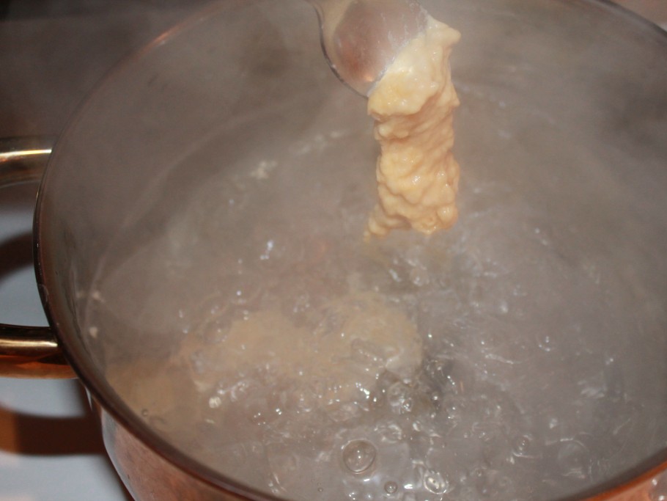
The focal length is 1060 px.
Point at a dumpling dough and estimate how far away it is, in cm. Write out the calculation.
Position in the image: (315, 353)
Edges: (193, 367), (421, 344)
Span in the image = sqrt((421 - 193)^2 + (367 - 344)^2) = 229 px
Physical span: about 7.8 cm
Distance from the camera = focal length * physical span / span in the image = 1060 * 7.8 / 229 = 36.1 cm
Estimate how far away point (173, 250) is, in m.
0.41
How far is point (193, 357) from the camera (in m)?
0.37
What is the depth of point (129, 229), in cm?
39.5
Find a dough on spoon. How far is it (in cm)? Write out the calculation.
Position in the image: (415, 137)
Edges: (408, 227), (431, 17)
Span in the image = sqrt((431 - 408)^2 + (227 - 17)^2) = 211 px
Physical span: about 6.7 cm
Distance from the camera = focal length * physical span / span in the image = 1060 * 6.7 / 211 = 33.7 cm
